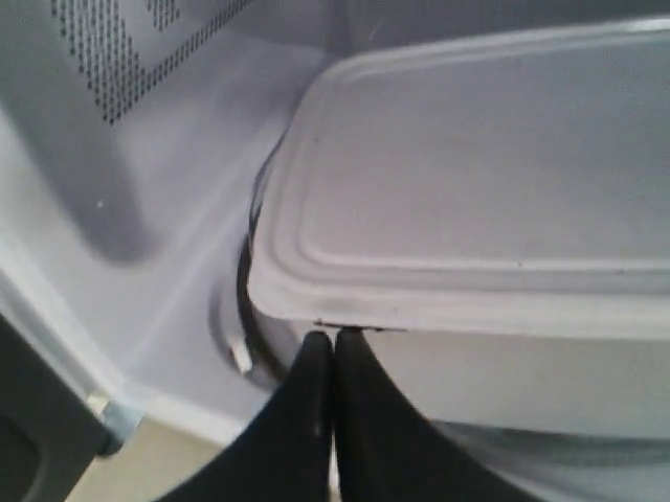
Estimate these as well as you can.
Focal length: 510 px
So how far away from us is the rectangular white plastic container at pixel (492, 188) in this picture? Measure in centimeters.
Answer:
15.1
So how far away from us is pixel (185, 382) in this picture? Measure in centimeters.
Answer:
19.9
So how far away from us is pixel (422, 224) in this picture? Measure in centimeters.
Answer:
14.6
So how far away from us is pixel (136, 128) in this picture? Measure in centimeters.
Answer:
22.2
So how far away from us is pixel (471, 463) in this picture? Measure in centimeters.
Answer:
6.8
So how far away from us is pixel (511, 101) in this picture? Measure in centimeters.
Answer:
18.3
